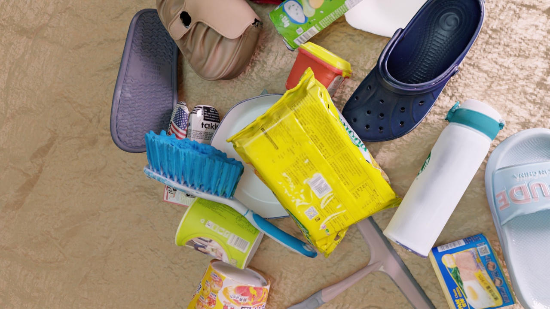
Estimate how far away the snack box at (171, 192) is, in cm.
73.2
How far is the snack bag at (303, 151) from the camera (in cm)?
56.8
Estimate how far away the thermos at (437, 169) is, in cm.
55.1
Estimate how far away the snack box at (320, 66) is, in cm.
61.1
